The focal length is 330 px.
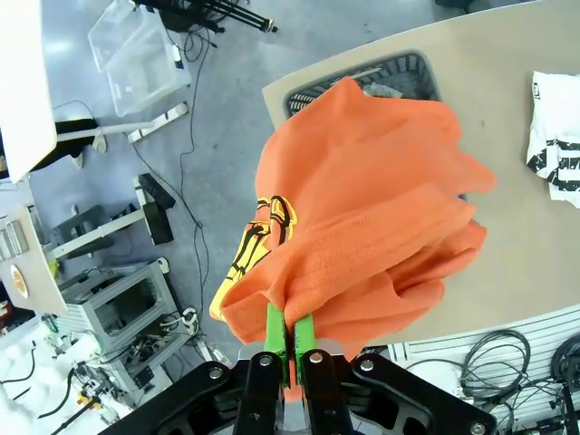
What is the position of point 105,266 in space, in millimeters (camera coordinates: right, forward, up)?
(-1524, 2437, -407)

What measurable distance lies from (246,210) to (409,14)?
4.138 feet

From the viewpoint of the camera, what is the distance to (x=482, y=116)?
468 millimetres

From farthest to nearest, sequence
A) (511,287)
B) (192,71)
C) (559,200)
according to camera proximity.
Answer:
1. (192,71)
2. (511,287)
3. (559,200)

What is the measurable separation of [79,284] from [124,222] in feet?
2.726

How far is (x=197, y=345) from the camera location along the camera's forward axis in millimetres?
2248

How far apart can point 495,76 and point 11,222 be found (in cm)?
191.5

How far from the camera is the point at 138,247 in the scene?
2.189 metres

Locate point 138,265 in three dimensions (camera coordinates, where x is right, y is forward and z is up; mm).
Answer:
(-1006, 2040, -315)

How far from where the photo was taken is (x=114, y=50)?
5.564 feet

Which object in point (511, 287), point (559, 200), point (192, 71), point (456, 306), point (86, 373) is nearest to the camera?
point (559, 200)

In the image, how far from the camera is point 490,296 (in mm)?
551

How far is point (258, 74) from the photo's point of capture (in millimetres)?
1488

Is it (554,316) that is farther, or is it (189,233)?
(189,233)

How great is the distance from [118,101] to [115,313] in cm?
155.6

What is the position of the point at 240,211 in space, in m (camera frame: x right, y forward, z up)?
(-0.254, 1.762, 0.036)

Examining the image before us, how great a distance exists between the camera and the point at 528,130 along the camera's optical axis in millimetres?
439

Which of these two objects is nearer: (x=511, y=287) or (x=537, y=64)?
(x=537, y=64)

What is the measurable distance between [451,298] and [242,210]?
131.7 cm

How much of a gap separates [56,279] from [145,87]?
7.849 feet

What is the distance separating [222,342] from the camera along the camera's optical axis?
213.1cm

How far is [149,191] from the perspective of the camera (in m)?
1.893
